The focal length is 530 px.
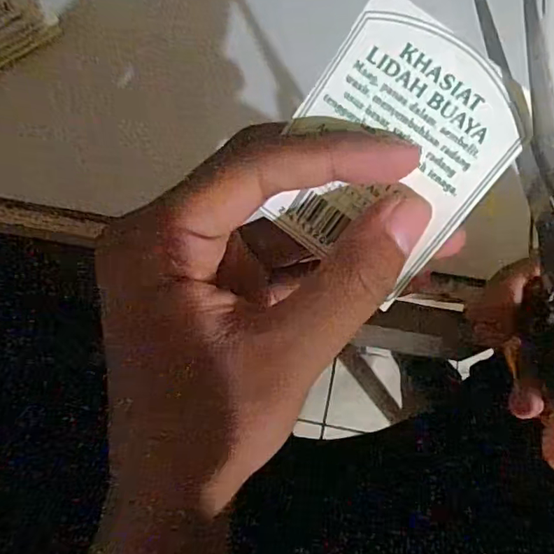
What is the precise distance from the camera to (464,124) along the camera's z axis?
0.141 m

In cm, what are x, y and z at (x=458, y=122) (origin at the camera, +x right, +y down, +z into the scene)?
(5.1, -4.3, 14.1)

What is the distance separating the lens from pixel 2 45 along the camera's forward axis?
283 mm

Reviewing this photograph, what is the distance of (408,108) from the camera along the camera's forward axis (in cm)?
14.2

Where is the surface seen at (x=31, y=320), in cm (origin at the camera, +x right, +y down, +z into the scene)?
(-22.8, 3.8, 51.7)

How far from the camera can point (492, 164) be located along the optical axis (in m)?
0.143

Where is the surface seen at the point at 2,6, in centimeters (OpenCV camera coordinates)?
(-14.7, -14.7, 28.7)

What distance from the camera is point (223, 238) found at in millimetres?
145

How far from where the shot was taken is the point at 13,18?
28.5cm

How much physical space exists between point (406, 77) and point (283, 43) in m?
0.449

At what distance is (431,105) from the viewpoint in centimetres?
14.0

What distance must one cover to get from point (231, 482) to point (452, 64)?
0.432 ft

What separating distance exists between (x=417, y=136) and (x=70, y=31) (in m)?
0.228

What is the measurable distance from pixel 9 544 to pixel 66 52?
457 mm

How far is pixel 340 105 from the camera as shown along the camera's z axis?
145 millimetres

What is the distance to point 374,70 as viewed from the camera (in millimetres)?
140

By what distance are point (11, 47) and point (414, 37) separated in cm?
23.8
